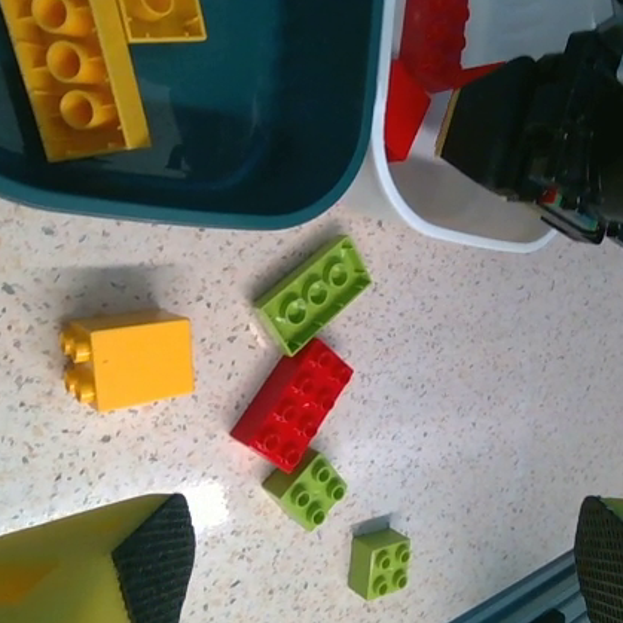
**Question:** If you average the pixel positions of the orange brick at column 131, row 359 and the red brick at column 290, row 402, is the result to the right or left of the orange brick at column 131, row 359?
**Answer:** right

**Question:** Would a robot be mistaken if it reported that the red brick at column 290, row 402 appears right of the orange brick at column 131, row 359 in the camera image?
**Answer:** no

